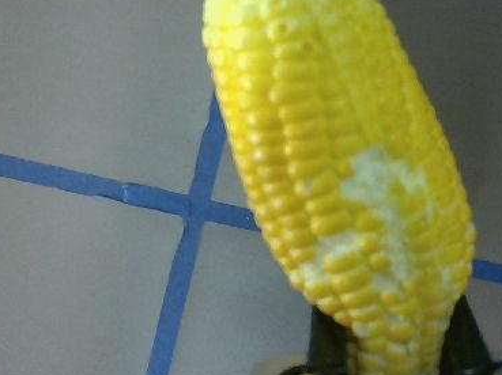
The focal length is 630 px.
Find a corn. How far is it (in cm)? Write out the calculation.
Pixel: (344, 161)
Edges: (238, 169), (420, 89)
Size in pixels = √((420 - 238)² + (169 - 89)²) = 199 px
Actual size ≈ 4.0 cm
Depth = focal length · actual size / size in pixels = 630 · 4.0 / 199 = 12.7 cm
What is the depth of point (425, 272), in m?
0.12
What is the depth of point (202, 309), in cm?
28.9
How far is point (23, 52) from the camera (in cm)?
26.4
